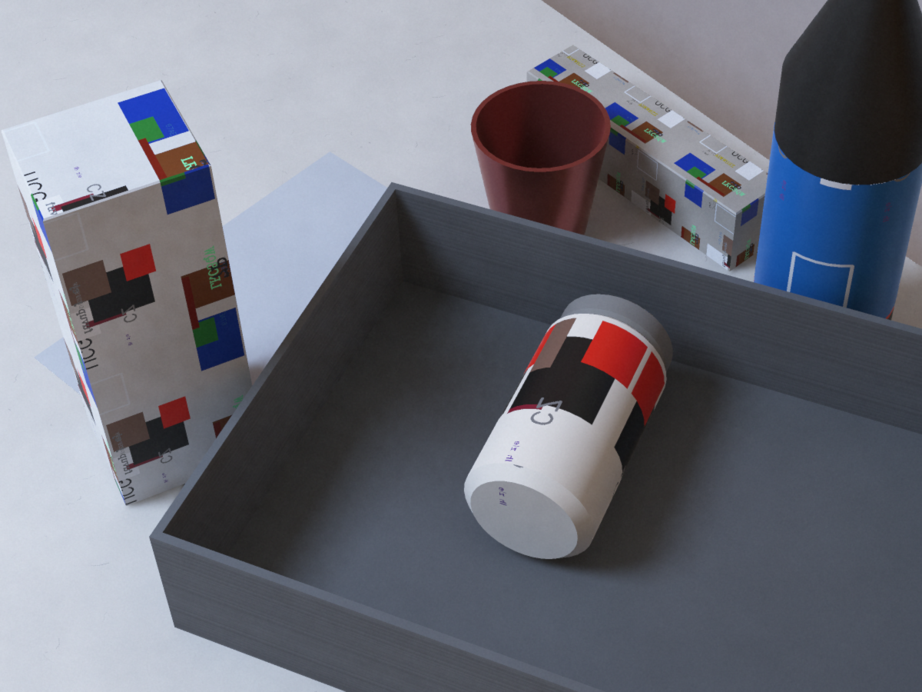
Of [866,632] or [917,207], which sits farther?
[917,207]

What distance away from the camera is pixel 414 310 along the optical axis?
0.978m

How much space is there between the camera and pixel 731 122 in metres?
1.486

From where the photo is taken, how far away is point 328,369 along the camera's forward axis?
0.924 m

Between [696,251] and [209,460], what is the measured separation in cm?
33.9

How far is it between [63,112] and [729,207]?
0.378 m

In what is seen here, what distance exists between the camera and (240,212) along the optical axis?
1.043 meters

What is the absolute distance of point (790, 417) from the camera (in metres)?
0.915

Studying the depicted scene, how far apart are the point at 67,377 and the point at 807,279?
1.340 ft

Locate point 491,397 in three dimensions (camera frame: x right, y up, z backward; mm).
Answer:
(16, -28, -932)

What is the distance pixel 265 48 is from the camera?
1.151 metres

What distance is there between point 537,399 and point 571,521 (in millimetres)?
65

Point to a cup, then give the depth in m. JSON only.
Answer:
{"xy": [542, 141], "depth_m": 1.019}

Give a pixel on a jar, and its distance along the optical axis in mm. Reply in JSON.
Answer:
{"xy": [570, 428], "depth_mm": 829}

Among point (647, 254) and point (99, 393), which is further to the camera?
point (647, 254)

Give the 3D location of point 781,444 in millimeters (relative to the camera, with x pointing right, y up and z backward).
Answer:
(169, -52, -903)

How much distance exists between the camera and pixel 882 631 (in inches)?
32.43

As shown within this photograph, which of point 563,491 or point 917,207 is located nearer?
point 563,491

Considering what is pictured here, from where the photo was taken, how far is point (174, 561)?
0.794 metres
